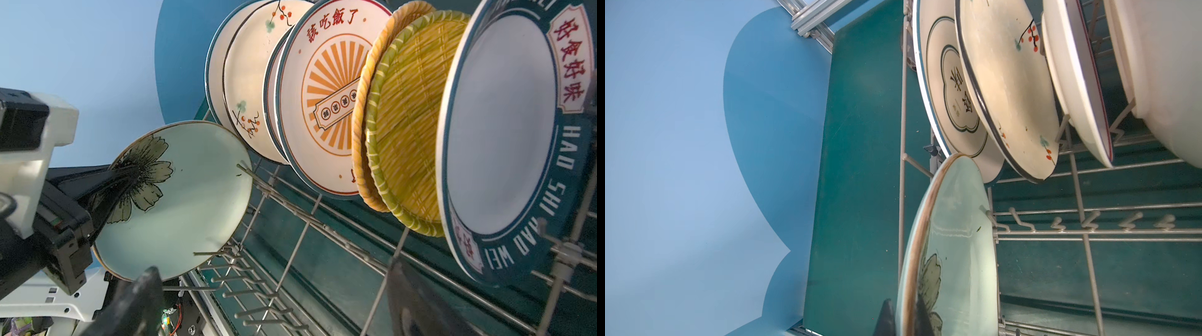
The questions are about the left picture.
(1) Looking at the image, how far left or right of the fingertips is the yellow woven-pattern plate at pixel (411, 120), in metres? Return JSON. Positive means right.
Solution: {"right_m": 0.125}
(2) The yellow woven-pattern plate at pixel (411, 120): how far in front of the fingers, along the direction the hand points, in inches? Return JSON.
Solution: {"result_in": 5.4}
